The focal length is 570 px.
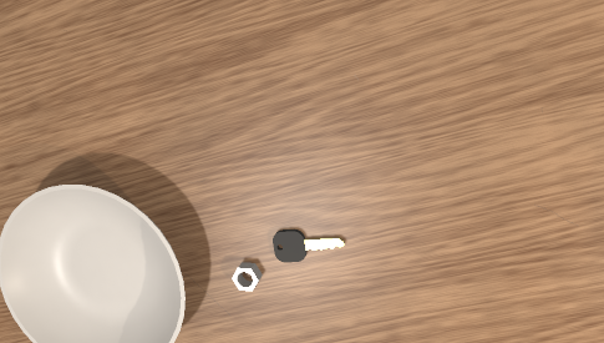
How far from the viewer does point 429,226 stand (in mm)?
346

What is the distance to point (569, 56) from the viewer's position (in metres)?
0.30

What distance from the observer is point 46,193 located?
0.38 m

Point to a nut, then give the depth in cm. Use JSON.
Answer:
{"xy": [242, 281], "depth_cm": 38.5}

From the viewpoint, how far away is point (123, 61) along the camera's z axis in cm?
36.7

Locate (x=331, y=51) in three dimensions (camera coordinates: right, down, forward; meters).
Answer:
(0.018, -0.071, 0.330)

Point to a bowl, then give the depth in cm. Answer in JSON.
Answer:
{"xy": [91, 281], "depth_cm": 41.7}

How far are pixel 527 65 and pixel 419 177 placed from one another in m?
0.09

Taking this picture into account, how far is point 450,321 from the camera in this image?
0.36 meters

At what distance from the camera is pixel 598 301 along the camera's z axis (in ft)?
1.09

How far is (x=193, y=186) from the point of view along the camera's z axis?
1.245 ft

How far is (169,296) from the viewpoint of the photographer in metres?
0.40

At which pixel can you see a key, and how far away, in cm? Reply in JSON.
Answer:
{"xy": [300, 245], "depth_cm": 36.7}

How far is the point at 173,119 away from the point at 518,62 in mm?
214

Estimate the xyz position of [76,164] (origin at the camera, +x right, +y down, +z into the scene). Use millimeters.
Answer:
(-153, -6, 398)
